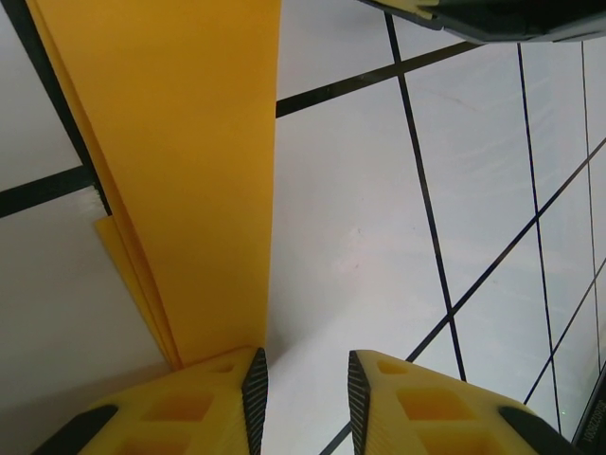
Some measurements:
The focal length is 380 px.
What is the current distance between the fingertips and the paper at (188, 171) in millimetres? Return JSON.
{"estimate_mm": 55}

